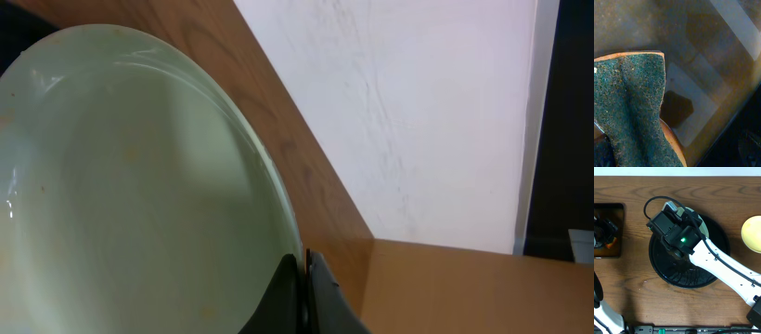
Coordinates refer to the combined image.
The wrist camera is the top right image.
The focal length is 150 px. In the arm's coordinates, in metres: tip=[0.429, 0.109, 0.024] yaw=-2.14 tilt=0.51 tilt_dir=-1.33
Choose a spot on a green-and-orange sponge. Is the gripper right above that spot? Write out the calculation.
Green-and-orange sponge: pixel (622, 97)
Going straight down, the gripper lands at: (665, 121)
Error right in the picture ~ -0.032 m
Error up in the picture ~ 0.028 m
Picture right, in the arm's axes = (cos(yaw), sin(yaw)) = (cos(-2.14), sin(-2.14)) = (-0.539, -0.842)
Picture up, in the arm's axes = (-sin(yaw), cos(yaw)) = (0.842, -0.539)
Move = error right * picture right + error up * picture up = -0.032 * (-0.539, -0.842) + 0.028 * (0.842, -0.539) = (0.041, 0.012) m
Goal = tip + move = (0.429, 0.109) + (0.041, 0.012) = (0.470, 0.121) m
Distance to move = sqrt(0.041**2 + 0.012**2) = 0.043 m
Lined up (within 0.02 m)? 0.043 >= 0.02, so no
